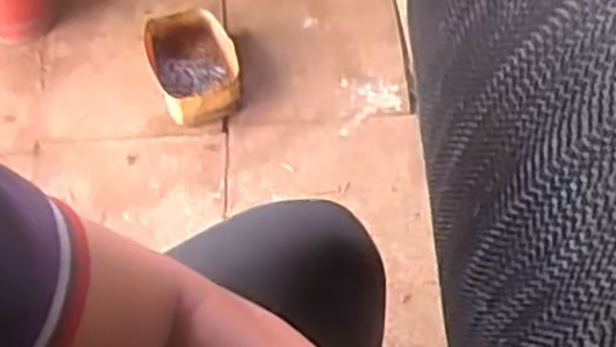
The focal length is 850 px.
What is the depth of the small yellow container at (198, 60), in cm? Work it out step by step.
Endpoints: (177, 11), (214, 122)
Actual size: about 18.3 cm
Apparent size = sqrt((214 - 177)^2 + (122 - 11)^2) = 117 px
Distance = focal length * actual size / apparent size = 850 * 18.3 / 117 = 132.9 cm
